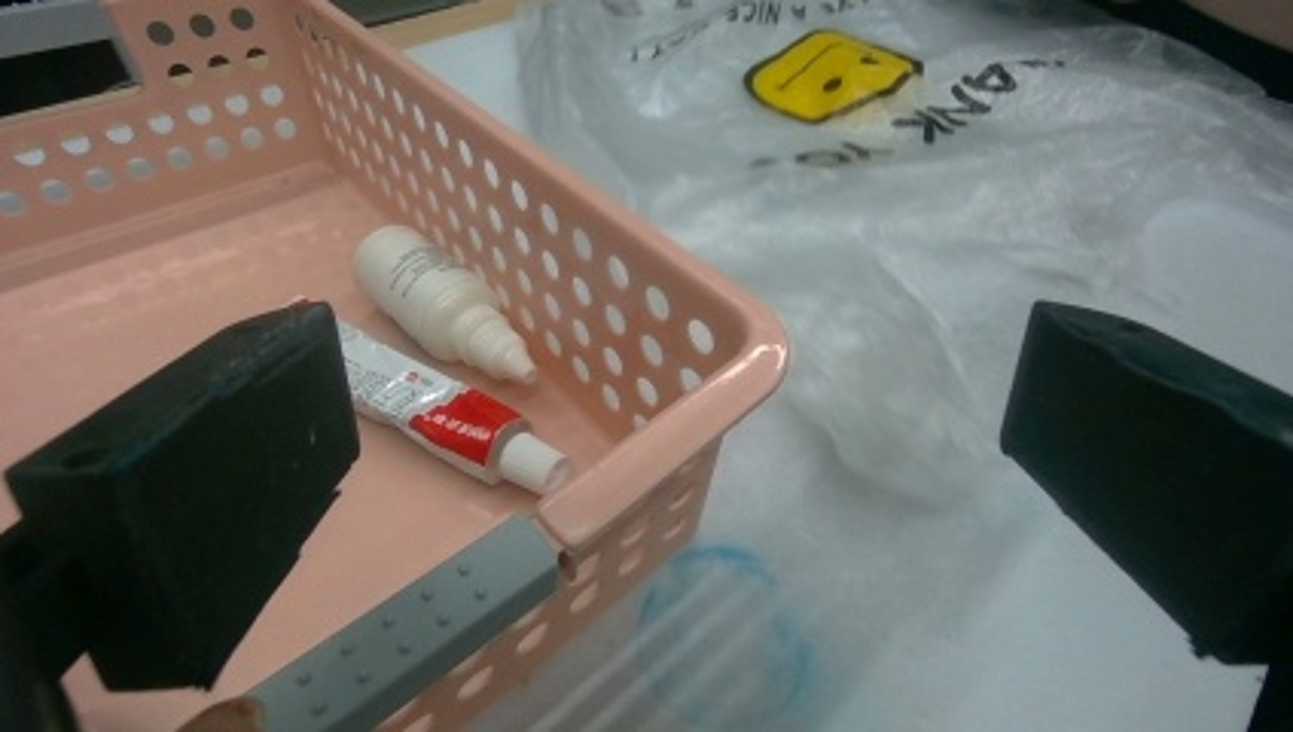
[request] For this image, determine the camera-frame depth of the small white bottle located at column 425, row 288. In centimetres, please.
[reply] Roughly 21.8 cm
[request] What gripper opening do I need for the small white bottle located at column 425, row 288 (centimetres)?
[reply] Roughly 2.8 cm
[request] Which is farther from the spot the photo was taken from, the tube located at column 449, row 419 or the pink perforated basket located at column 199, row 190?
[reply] The pink perforated basket
